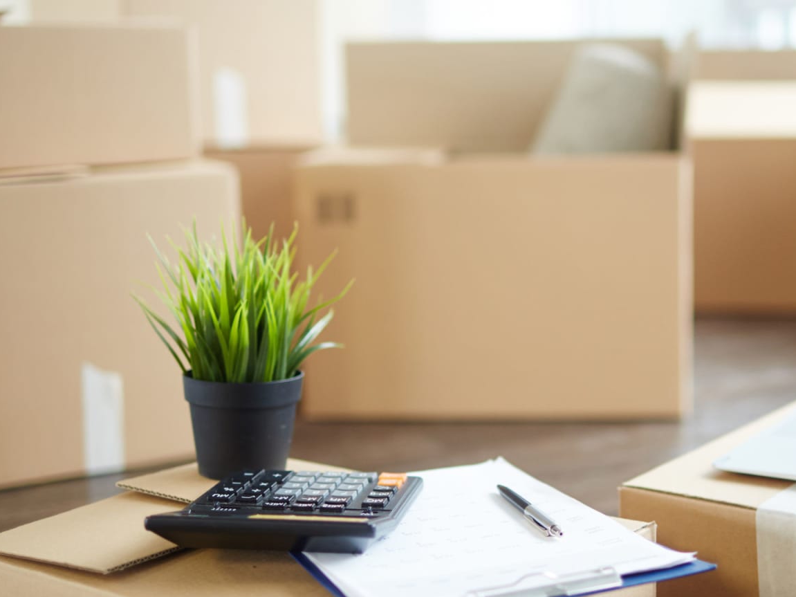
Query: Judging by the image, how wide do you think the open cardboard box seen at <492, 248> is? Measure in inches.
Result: 23.4 in
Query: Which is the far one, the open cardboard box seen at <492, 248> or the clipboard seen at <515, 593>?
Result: the open cardboard box
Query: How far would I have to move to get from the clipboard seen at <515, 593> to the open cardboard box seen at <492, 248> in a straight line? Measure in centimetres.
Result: 121.7 cm
